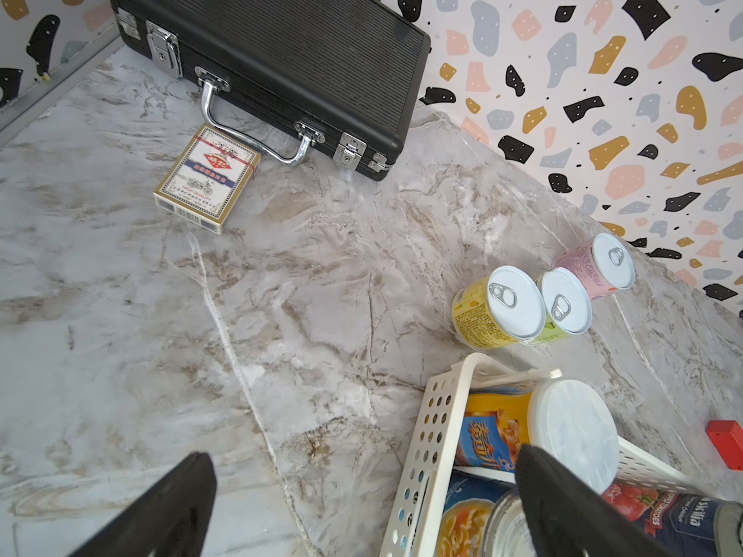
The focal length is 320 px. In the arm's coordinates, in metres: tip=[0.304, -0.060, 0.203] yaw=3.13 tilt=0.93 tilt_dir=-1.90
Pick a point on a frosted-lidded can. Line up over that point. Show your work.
Frosted-lidded can: at (600, 263)
Spot straight below the gripper: (277, 441)
Gap right in the picture ≈ 0.373 m
Gap up in the picture ≈ 0.189 m
Picture right, in the arm's axes = (cos(yaw), sin(yaw)) = (cos(3.13), sin(3.13)) = (-1.000, 0.012)
Picture up, in the arm's axes = (-sin(yaw), cos(yaw)) = (-0.012, -1.000)
Move = gap right × picture right + gap up × picture up = 0.373 × (-1.000, 0.012) + 0.189 × (-0.012, -1.000) = (-0.375, -0.185) m
Target = tip + move = (0.304, -0.060) + (-0.375, -0.185) = (-0.071, -0.245) m
Length of the move = √((-0.375)² + (-0.185)²) = 0.418 m
Lined up to begin with (within 0.02 m)? 0.418 ≥ 0.02, so no
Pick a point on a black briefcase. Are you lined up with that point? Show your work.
Black briefcase: at (316, 62)
Spot straight below the gripper: (277, 441)
Gap right in the picture ≈ -0.004 m
Gap up in the picture ≈ 0.338 m
Picture right, in the arm's axes = (cos(yaw), sin(yaw)) = (cos(3.13), sin(3.13)) = (-1.000, 0.012)
Picture up, in the arm's axes = (-sin(yaw), cos(yaw)) = (-0.012, -1.000)
Move = gap right × picture right + gap up × picture up = -0.004 × (-1.000, 0.012) + 0.338 × (-0.012, -1.000) = (0.000, -0.338) m
Target = tip + move = (0.304, -0.060) + (0.000, -0.338) = (0.304, -0.398) m
Length of the move = √(0.000² + (-0.338)²) = 0.338 m
Lined up (within 0.02 m)? 0.338 ≥ 0.02, so no
